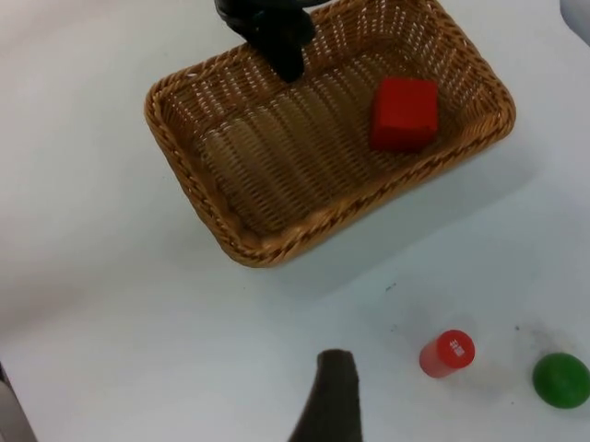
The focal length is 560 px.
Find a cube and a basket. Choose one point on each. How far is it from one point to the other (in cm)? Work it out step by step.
Cube: pixel (405, 112), depth ~ 49.0 cm
Basket: pixel (185, 157), depth ~ 47.2 cm
Gap in the image plane ~ 19.2 cm
Depth gap = 49.0 - 47.2 = 1.8 cm
Total distance = sqrt(gap in the image plane**2 + depth gap**2) = sqrt(19.2**2 + 1.8**2) = 19.3 cm
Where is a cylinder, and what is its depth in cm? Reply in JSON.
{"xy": [447, 352], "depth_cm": 42.3}
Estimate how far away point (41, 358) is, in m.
0.469
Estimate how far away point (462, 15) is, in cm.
62.4
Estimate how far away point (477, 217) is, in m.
0.532
